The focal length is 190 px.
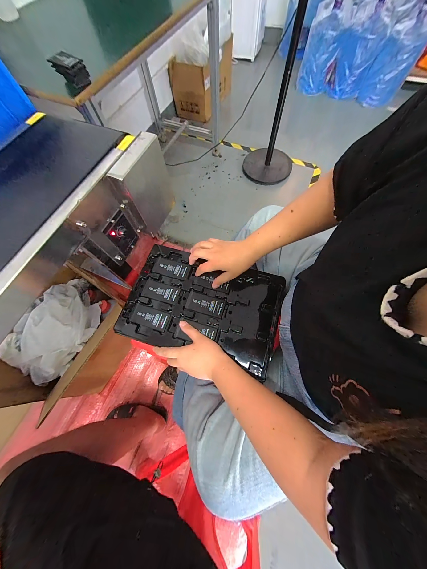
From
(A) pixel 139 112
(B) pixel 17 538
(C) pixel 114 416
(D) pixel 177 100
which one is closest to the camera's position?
(B) pixel 17 538

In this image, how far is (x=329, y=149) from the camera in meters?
2.158

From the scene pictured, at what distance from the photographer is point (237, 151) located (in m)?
1.453

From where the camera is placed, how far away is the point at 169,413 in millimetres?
844

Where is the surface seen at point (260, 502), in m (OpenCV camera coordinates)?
(0.081, 0.374, 0.329)

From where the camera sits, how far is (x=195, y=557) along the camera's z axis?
0.320 meters

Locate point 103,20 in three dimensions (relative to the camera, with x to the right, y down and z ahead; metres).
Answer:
(-0.504, -1.206, 0.875)

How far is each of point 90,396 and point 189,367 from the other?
0.731 metres

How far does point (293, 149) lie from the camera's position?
7.316 ft

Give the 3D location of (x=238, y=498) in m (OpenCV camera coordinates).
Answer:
(0.043, 0.367, 0.328)

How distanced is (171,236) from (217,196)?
0.433 metres

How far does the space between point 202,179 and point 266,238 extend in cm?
122.7

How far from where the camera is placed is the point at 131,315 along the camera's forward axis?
0.421 meters

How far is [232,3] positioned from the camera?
5.010 ft

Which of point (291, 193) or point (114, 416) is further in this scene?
point (291, 193)

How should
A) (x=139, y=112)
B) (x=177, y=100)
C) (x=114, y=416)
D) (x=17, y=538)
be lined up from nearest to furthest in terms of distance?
(x=17, y=538)
(x=114, y=416)
(x=139, y=112)
(x=177, y=100)

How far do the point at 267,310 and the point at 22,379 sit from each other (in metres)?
0.796

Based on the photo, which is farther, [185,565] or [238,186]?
[238,186]

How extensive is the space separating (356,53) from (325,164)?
91.6 cm

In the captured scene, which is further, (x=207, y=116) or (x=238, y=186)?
(x=207, y=116)

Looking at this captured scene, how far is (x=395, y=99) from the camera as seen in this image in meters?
1.626

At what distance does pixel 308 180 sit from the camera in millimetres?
1358

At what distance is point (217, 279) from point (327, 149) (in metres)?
2.634
